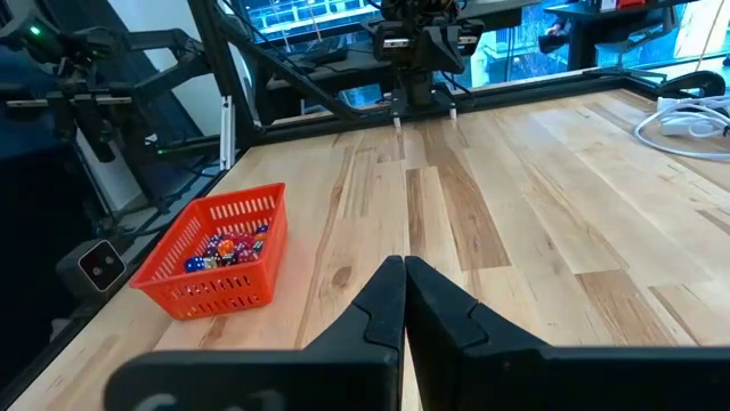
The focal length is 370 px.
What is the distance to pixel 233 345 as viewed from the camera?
299 mm

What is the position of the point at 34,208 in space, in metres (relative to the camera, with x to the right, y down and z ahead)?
(-2.009, 0.016, 2.173)

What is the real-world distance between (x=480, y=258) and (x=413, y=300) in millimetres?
271

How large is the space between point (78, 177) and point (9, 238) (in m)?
0.55

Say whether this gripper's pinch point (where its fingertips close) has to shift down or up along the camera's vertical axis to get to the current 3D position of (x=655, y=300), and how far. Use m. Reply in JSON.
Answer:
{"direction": "down", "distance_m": 0.051}

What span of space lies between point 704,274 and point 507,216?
0.533 ft

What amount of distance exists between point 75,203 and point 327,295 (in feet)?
9.27

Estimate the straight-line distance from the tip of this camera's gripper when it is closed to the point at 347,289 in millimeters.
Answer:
235

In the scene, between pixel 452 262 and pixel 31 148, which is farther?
pixel 31 148

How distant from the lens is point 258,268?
1.000ft

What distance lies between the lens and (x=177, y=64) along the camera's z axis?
735mm

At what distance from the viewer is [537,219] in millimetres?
377

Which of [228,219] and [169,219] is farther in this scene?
[169,219]

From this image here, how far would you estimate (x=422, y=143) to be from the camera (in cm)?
61.8

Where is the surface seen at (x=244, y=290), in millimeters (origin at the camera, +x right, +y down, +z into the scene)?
(-110, 73, 317)

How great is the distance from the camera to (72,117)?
2.180 feet

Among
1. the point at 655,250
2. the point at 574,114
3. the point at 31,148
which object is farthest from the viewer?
the point at 31,148

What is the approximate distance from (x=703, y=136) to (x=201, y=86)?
144.38 inches

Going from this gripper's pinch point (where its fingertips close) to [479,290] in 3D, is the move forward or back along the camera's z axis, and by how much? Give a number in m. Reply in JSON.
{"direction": "forward", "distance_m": 0.196}

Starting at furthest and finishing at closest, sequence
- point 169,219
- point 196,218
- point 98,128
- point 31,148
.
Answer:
point 31,148, point 98,128, point 169,219, point 196,218

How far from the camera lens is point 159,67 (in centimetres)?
76.2

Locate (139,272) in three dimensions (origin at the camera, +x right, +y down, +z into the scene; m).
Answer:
(-0.197, 0.056, 0.310)

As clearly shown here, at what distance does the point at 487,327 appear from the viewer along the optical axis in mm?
64

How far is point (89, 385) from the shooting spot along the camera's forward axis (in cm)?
28.7

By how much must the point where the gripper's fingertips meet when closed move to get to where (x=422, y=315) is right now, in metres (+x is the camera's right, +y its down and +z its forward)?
(0.000, 0.005, -0.031)

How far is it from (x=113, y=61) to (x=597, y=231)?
2.871ft
